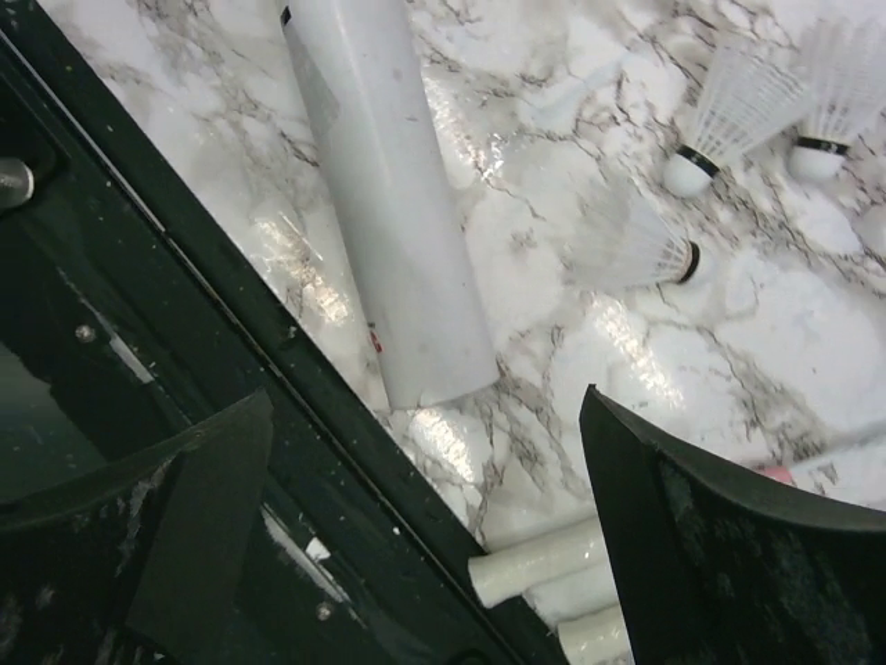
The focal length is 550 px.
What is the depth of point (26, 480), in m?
0.359
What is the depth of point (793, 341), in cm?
33.4
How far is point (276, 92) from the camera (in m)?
0.326
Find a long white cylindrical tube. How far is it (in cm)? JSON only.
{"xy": [595, 637], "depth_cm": 34.4}
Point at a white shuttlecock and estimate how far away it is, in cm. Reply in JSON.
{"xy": [755, 97], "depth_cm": 28.3}
